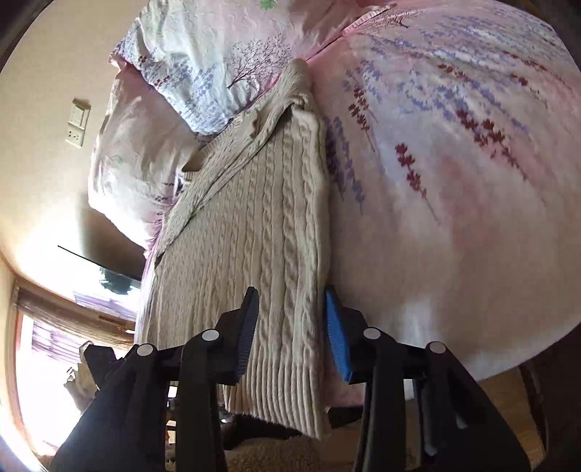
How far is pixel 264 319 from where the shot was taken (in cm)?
15.2

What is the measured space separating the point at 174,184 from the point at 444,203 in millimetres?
573

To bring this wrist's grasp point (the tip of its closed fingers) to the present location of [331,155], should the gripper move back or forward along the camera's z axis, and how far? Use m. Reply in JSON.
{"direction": "forward", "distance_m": 0.043}

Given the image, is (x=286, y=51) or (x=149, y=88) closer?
(x=286, y=51)

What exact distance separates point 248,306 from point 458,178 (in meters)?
0.127

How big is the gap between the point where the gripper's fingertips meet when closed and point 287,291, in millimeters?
18

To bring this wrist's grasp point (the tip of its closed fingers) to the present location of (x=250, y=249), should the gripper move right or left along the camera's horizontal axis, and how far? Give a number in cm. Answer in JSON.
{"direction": "left", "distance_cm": 3.6}

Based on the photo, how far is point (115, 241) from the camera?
33.54 inches

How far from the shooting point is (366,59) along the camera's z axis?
0.183 m

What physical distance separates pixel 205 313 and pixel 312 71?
13.85 inches

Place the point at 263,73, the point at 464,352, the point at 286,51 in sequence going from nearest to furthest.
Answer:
the point at 464,352 → the point at 286,51 → the point at 263,73

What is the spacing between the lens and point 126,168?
1.409ft

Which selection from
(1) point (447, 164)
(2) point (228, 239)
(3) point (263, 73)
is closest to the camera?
(1) point (447, 164)

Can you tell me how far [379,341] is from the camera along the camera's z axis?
72 millimetres

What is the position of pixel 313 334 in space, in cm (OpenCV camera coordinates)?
(1.3, 5.6, 11.8)

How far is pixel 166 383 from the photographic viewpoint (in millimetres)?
60

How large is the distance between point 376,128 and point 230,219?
18.1cm

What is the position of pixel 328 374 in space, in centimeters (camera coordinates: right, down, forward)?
(2.2, 7.9, 10.8)

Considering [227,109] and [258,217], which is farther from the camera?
[227,109]

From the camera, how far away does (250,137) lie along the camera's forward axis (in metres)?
0.273

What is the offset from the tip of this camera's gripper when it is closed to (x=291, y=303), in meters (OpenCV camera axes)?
(0.000, 0.007, 0.011)

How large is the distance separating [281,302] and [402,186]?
0.108 m

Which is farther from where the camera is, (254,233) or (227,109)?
(227,109)

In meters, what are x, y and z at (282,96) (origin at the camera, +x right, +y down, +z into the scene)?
(-0.010, -0.182, 0.251)

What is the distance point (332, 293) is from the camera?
113mm

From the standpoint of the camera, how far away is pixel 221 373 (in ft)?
0.207

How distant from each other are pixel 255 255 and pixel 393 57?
239 millimetres
